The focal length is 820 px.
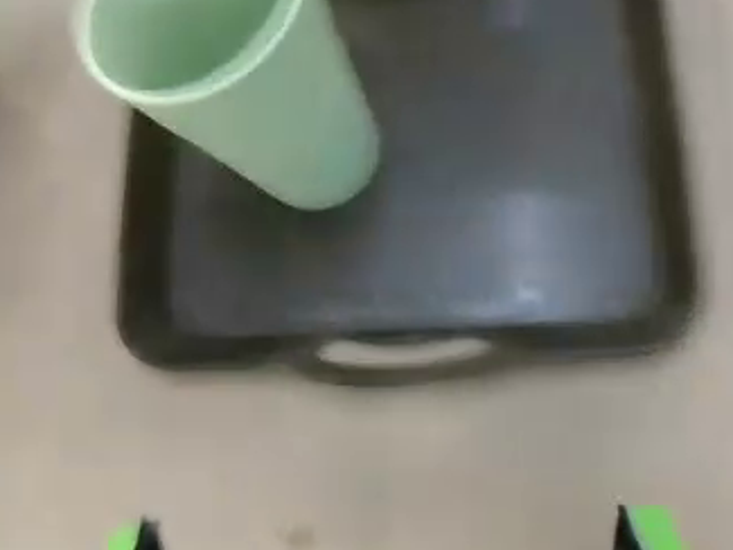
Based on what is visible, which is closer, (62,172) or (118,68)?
(118,68)

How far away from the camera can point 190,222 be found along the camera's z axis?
0.434 metres

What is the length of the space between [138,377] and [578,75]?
281 millimetres

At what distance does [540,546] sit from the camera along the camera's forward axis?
0.362 meters

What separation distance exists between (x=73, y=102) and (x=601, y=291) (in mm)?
329

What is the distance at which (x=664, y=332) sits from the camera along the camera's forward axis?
0.358 metres

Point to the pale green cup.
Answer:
(228,41)

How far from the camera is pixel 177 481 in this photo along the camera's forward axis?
40.8 centimetres

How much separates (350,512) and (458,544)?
55 mm

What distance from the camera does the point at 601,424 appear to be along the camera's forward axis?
14.50 inches

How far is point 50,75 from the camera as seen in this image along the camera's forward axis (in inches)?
19.12

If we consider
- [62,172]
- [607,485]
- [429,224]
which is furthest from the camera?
[62,172]

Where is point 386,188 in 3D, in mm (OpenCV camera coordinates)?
(10, -44, 414)

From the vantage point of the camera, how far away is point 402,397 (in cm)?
39.2

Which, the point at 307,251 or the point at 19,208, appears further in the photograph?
the point at 19,208

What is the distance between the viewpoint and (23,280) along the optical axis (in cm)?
45.6

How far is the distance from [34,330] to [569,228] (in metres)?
0.301

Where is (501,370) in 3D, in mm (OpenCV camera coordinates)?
(64, 46, 385)
